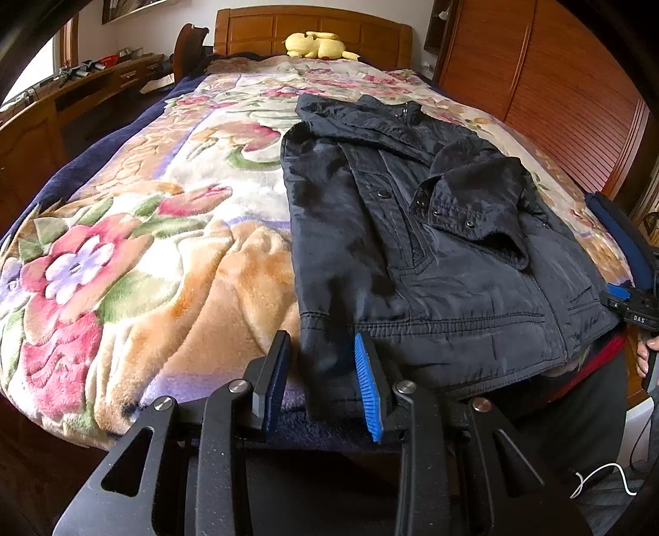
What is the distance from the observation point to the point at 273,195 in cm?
24.8

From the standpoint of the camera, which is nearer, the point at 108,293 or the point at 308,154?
the point at 108,293

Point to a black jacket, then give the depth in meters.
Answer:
(412, 256), 0.179 meters

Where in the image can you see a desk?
(62, 103)

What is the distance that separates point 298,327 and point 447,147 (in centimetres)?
44.5

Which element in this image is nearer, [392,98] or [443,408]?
[443,408]

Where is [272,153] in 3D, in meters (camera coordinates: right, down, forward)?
(-0.069, -0.171, 0.314)

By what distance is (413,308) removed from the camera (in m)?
0.139

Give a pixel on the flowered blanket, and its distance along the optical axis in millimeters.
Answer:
[143,256], 161 millimeters

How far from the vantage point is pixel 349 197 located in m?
0.222

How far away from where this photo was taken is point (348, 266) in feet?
0.491

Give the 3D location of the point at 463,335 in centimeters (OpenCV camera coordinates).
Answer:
(8.4, 3.4, 13.3)

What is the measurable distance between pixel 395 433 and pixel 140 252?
206mm

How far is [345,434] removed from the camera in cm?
10.8

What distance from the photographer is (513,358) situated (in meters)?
0.122

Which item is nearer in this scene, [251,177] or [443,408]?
[443,408]

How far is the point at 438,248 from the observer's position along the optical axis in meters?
0.191

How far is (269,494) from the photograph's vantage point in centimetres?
8.7

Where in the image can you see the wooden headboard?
(313, 28)

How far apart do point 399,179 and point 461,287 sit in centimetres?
17.5

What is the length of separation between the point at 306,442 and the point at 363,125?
1.502 ft
